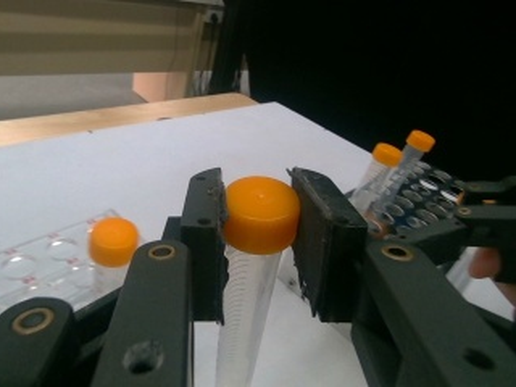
The real-world width of the orange cap @ (260,228) is close to 1.9 centimetres.
Relative to the camera, the orange cap @ (260,228) sits at a depth of 9.1 centimetres.
